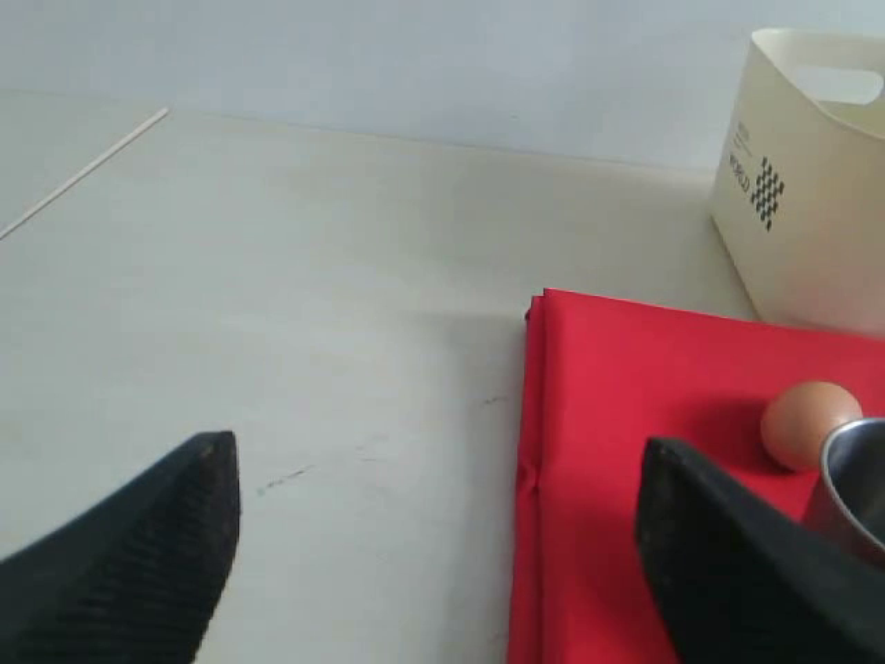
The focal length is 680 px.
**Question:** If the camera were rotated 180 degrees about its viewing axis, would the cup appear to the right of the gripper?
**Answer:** no

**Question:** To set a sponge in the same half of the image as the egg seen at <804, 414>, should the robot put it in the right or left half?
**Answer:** right

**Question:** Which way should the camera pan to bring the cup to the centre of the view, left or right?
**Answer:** right

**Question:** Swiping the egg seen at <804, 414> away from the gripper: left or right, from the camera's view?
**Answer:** right

